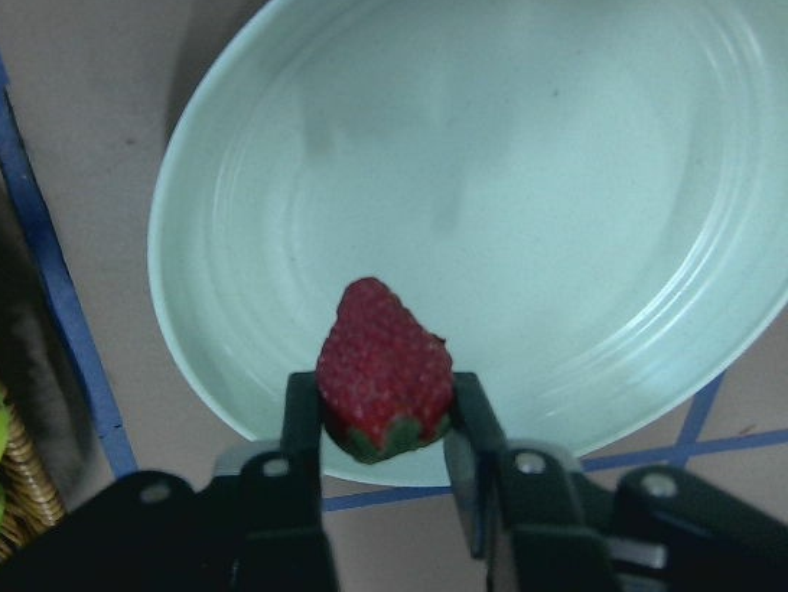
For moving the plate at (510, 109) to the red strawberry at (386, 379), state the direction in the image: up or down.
down
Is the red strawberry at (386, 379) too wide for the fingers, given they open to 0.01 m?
Yes.
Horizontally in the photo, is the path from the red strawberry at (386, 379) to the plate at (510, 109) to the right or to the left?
right
